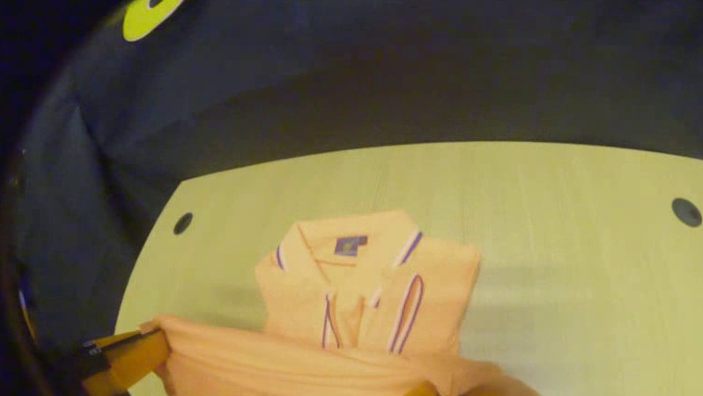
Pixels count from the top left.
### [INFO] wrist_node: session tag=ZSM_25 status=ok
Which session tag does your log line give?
ZSM_25

### I need to know: is the surface at (553, 162) nearer the camera than the shirt located at (373, 283) is?
no

### The surface at (501, 37) is how far from the camera? Answer in cm. Leave out the unit.
28.1

### So how far away from us is the surface at (290, 249) in this picture? Answer in cm. Leave out the unit.
37.3

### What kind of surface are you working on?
You are working on a pale, light wood-look tabletop with dark round fittings near its corners.

### Camera distance of the surface at (655, 134)? Answer in cm. Leave out the unit.
27.8

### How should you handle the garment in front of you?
Grip the fabric gently and fold it slowly, smoothing it out so that it doesn't crease.

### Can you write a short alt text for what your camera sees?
An orange collared shirt being folded by a gripper on a pale wooden table.

